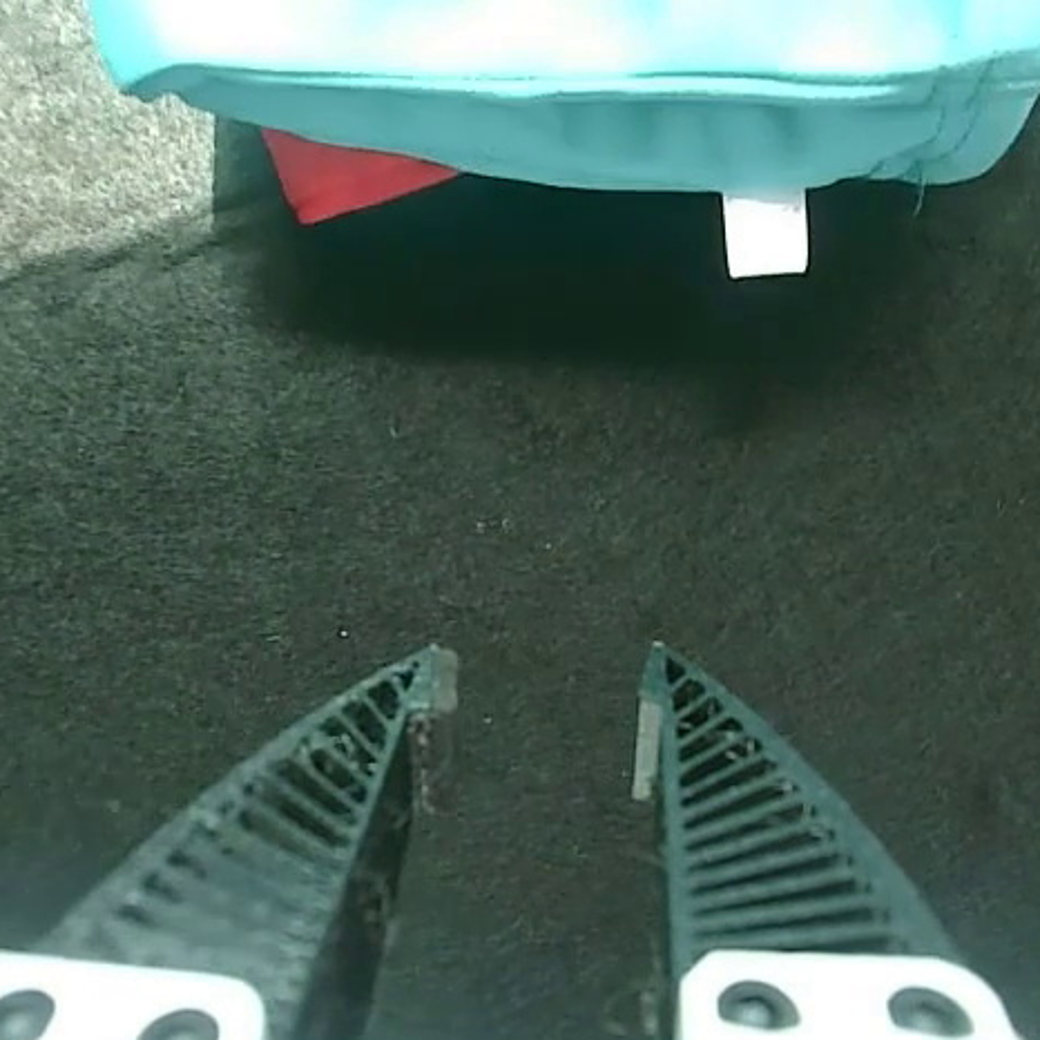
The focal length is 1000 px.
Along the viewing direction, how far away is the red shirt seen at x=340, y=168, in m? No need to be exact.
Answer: Seen from the camera, the red shirt seen at x=340, y=168 lies at a depth of 0.18 m.
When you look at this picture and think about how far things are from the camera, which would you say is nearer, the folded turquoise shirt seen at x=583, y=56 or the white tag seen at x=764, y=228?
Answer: Of the two, the folded turquoise shirt seen at x=583, y=56 and the white tag seen at x=764, y=228, the one nearest the camera is the folded turquoise shirt.
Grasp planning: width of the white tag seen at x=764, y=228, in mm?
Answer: The white tag seen at x=764, y=228 is approximately 15 mm in width.
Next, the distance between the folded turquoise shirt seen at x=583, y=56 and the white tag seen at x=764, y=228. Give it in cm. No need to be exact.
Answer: The real-world distance between the folded turquoise shirt seen at x=583, y=56 and the white tag seen at x=764, y=228 is approximately 5 cm.
